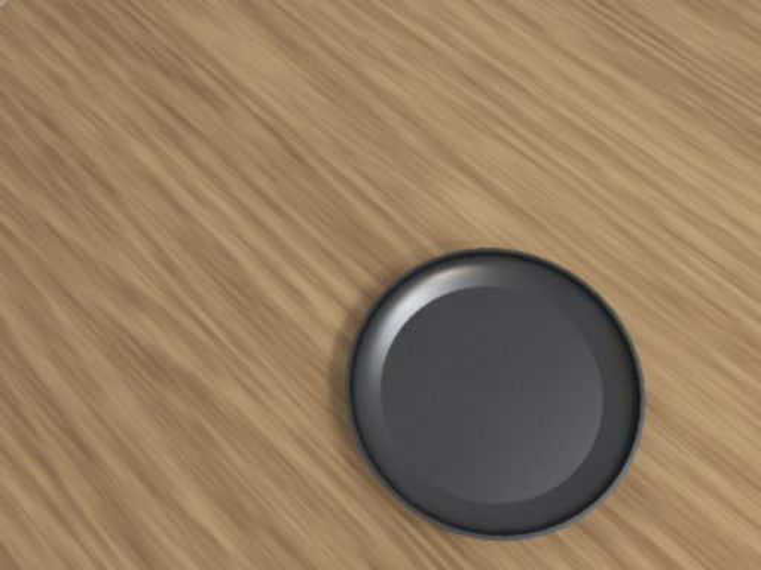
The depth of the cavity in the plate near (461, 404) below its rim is 13 mm.
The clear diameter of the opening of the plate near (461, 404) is 143 mm.
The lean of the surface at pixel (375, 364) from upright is 68°.
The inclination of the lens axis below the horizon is 68°.
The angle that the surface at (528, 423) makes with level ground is 0°.
